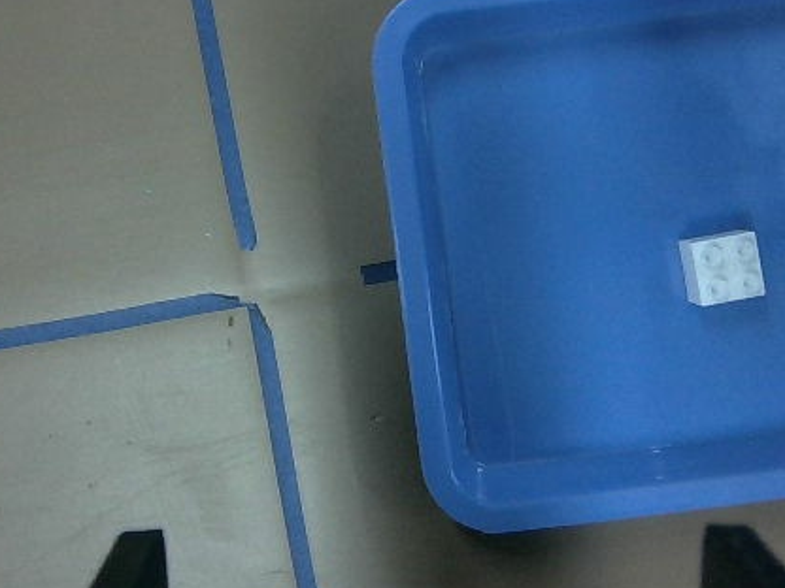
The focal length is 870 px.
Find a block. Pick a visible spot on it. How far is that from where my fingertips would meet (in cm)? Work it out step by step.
Where the fingertips would meet: pixel (438, 536), depth: about 16.0 cm
Block: pixel (719, 262), depth: about 42.8 cm
Ahead = object depth - fingertip depth = 42.8 - 16.0 = 26.8 cm
Right of the fingertips: about 15.8 cm
Down from the fingertips: about -3.7 cm
Straight-line distance = sqrt(ahead^2 + right^2 + down^2) = sqrt(26.8^2 + 15.8^2 + (-3.7)^2) = 31.3 cm
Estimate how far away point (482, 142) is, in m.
0.446
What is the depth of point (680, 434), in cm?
45.2
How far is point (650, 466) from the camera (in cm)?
44.0
